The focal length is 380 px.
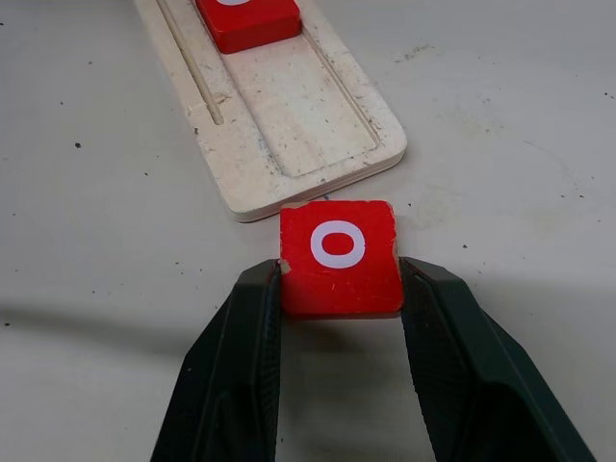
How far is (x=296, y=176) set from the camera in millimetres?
110

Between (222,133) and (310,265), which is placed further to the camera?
(222,133)

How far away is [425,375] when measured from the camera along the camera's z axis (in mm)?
78

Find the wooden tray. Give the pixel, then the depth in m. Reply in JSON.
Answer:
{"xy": [290, 135], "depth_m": 0.117}

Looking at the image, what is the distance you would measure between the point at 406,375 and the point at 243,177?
6.7 cm

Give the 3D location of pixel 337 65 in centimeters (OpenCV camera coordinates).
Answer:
(1.1, -5.5, 12.7)

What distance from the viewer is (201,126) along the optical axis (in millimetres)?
114

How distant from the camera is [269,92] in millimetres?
124

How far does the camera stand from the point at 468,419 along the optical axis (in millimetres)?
63

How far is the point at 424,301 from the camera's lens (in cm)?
7.8

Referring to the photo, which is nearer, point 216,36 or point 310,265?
point 310,265

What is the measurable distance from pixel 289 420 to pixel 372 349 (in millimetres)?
26

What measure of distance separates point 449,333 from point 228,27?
11.4cm

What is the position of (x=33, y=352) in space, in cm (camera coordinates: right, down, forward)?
(-6.3, 2.9, 8.9)

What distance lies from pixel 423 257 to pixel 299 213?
36 millimetres

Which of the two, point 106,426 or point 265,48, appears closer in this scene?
point 106,426

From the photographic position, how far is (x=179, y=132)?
116mm

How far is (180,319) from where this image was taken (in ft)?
0.307
